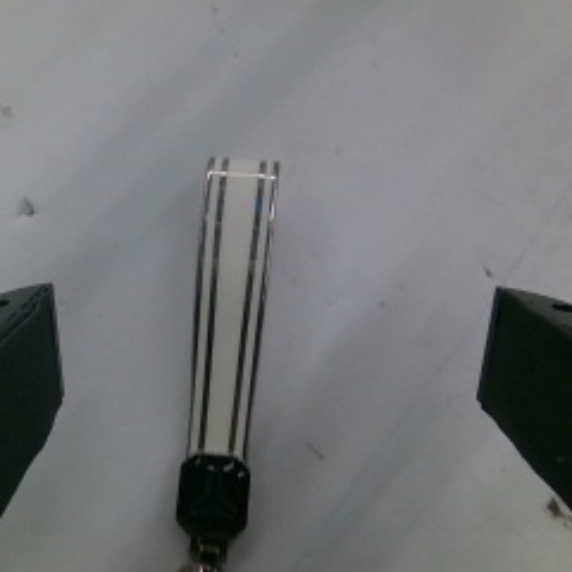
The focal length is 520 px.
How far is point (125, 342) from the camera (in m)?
0.14
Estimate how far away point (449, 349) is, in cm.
13.0
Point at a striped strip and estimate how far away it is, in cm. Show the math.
Position in the image: (234, 311)
Opposite edges: (191, 362), (255, 368)
Size in pixels = √((255 - 191)² + (368 - 362)²) = 64 px
True size ≈ 1.5 cm
Depth = focal length × true size / size in pixels = 520 × 1.5 / 64 = 12.2 cm
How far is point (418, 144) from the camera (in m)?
0.14
